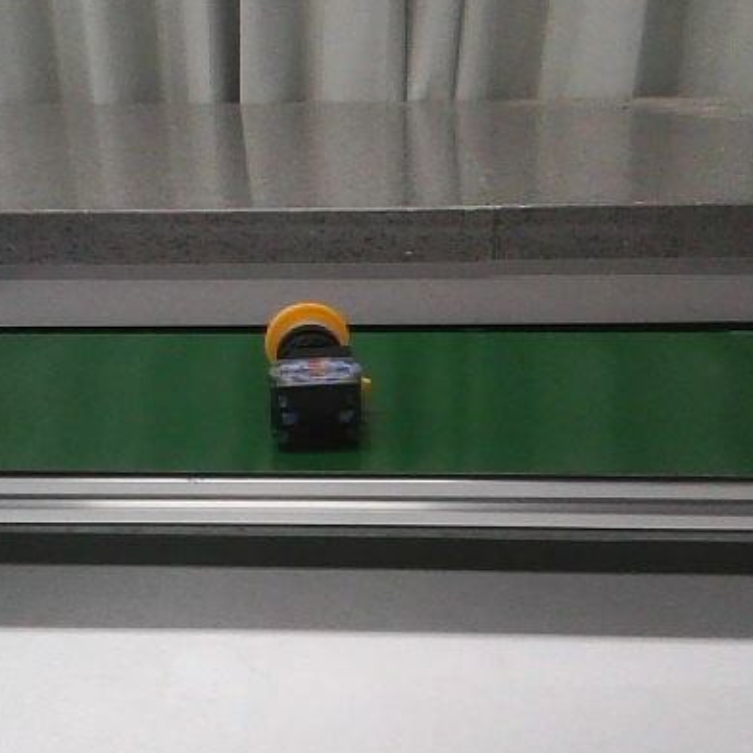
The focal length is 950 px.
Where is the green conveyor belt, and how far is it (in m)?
(39, 404), 0.419 m
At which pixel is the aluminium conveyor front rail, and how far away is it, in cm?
(39, 504), 36.9 cm
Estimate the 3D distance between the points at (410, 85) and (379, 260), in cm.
62.8
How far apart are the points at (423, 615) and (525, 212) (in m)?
0.35
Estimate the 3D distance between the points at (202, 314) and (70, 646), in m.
0.37
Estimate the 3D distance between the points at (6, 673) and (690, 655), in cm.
26.0
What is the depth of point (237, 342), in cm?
48.1
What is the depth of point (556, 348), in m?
0.46
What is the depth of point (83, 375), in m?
0.44
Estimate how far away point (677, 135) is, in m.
1.30
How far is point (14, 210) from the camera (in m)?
0.66
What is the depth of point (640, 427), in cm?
38.3
